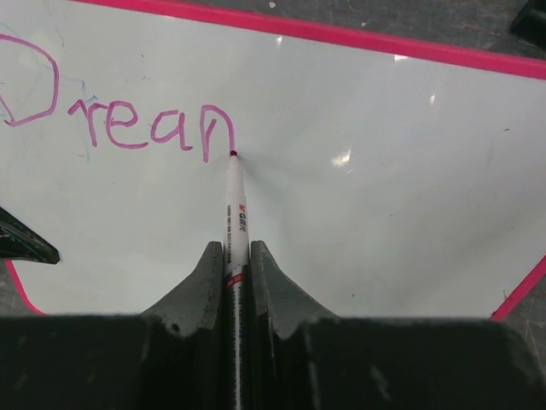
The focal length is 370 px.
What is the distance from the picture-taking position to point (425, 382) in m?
0.032

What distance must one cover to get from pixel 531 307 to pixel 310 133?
318mm

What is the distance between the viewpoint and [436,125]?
0.165 metres

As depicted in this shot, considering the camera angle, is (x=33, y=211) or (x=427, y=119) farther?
(x=33, y=211)

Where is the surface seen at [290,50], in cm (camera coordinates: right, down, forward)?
(0.7, -6.4, 15.4)

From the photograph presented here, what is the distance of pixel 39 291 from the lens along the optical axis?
29.8 cm

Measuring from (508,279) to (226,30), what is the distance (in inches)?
7.66

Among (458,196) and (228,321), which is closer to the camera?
(228,321)

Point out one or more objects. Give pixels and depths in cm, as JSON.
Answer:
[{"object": "whiteboard", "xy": [395, 171], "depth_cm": 18.0}, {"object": "marker", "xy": [233, 206], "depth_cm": 14.9}]

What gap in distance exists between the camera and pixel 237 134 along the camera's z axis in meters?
0.180

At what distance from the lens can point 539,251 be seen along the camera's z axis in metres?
0.196

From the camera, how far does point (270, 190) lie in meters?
0.197

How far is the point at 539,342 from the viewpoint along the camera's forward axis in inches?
14.06

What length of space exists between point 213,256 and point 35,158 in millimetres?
157

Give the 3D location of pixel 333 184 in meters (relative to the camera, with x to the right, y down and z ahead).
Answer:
(0.030, -0.011, 0.189)

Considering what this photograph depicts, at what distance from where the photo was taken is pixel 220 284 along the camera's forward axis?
0.100m

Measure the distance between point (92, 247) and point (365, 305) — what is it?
0.189m

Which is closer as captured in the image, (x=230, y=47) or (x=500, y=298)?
(x=230, y=47)
